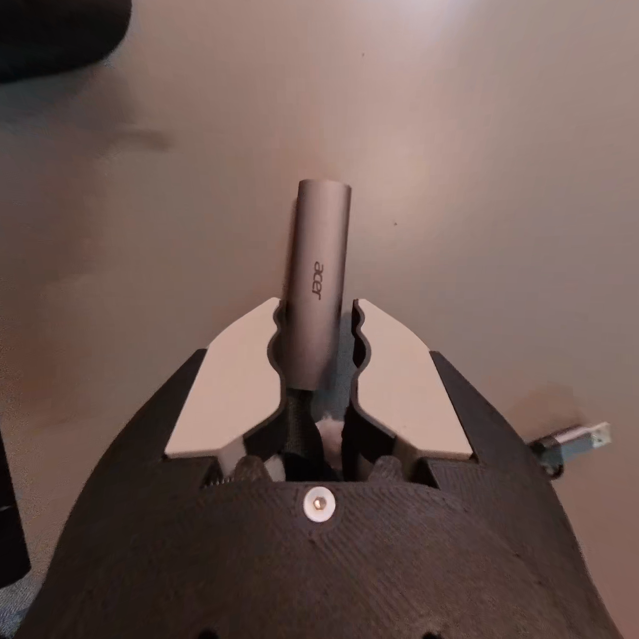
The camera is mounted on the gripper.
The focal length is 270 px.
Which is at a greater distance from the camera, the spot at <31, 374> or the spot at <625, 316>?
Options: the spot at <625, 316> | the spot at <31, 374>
the spot at <625, 316>

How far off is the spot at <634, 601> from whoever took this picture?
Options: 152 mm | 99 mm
152 mm

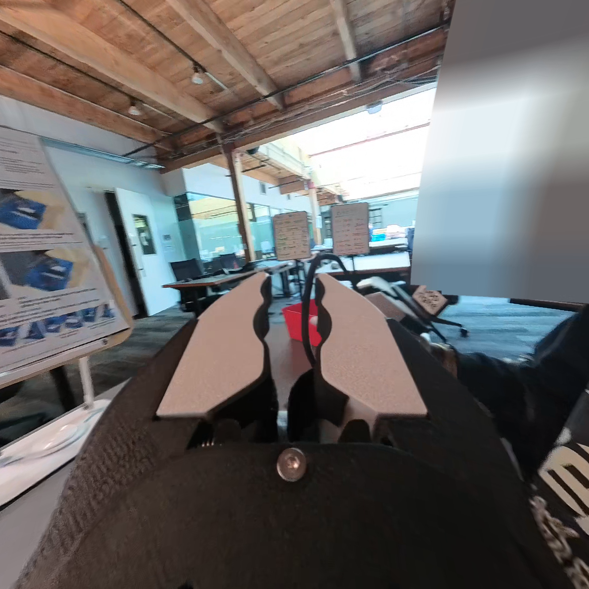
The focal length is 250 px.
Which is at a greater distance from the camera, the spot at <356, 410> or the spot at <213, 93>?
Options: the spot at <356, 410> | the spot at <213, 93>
the spot at <213, 93>

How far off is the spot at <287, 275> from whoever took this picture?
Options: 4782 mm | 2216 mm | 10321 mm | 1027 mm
4782 mm

